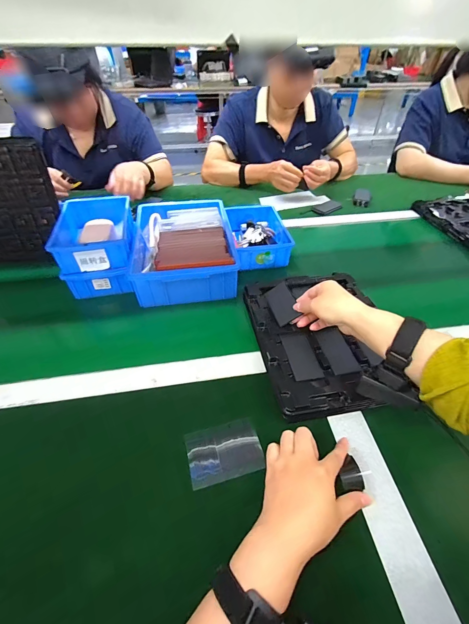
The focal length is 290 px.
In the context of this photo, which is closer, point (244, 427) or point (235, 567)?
point (235, 567)

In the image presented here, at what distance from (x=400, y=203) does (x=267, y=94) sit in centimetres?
58.0

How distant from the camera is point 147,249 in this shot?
2.139ft

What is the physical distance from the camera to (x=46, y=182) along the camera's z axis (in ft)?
1.940

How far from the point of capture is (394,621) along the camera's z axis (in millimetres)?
269

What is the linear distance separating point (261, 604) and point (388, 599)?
14.4cm

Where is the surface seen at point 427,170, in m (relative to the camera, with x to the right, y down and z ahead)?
(0.693, -0.507, 1.034)

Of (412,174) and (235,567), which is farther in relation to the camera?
(412,174)

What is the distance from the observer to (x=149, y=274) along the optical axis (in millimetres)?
526

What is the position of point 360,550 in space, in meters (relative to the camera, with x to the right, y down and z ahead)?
(0.135, 0.256, 0.310)

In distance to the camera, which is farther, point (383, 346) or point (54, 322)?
point (54, 322)

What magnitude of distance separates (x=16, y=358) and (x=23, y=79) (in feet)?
2.389

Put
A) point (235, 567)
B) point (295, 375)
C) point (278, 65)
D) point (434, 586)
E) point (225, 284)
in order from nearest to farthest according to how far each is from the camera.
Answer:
point (235, 567)
point (434, 586)
point (295, 375)
point (225, 284)
point (278, 65)

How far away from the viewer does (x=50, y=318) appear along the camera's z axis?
3.080 ft

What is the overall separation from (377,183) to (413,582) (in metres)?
1.056

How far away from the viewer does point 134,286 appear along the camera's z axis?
1.733 feet

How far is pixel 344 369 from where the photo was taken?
427 millimetres

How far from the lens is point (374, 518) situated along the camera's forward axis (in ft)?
1.050

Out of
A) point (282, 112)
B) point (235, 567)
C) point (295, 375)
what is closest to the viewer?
point (235, 567)

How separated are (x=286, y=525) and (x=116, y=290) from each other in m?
0.491

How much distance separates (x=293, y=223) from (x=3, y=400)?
2.555 feet

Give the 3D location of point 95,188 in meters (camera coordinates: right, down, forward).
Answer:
(-0.476, -0.423, 0.989)

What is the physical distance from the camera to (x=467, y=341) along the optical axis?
0.293 meters
